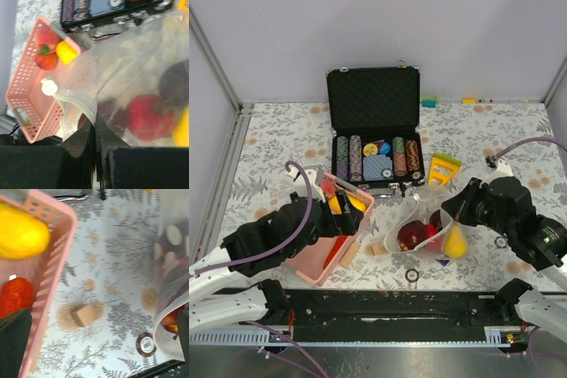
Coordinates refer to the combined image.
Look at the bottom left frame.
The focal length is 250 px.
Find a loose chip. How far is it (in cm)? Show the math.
Pixel: (146, 344)
Edge pixels: (141, 333), (148, 357)
Size in pixels = √((148 − 141)² + (357 − 333)²) = 25 px
Actual size ≈ 4.0 cm
Depth = focal length × actual size / size in pixels = 250 × 4.0 / 25 = 40.0 cm
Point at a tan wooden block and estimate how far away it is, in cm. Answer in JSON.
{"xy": [86, 313], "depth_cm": 35.2}
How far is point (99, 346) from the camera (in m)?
0.379
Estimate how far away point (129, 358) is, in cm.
39.8
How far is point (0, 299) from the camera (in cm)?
30.4
